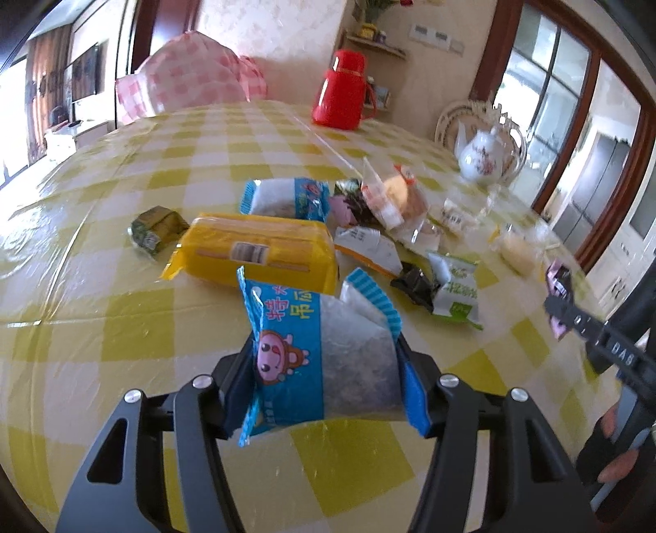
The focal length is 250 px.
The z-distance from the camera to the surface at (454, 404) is 6 centimeters.
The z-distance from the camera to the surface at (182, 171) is 28 centimeters.
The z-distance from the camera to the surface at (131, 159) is 30 centimeters.
